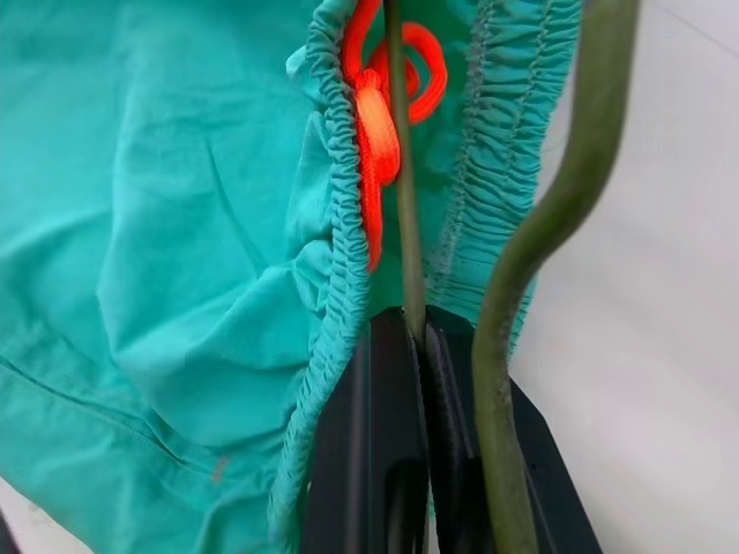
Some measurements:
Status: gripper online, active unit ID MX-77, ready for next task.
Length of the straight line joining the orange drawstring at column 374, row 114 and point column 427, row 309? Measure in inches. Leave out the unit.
1.4
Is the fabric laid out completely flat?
No, it is wrinkled and gathered.
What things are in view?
A teal garment with an orange drawstring, black gripper jaws, olive-green cables or rods, and a white surface.
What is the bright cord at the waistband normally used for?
Tightening the waist
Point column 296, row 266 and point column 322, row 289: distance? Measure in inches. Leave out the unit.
0.5
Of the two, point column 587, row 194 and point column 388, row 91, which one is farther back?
point column 388, row 91
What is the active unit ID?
MX-77
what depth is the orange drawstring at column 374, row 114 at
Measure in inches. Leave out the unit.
3.3
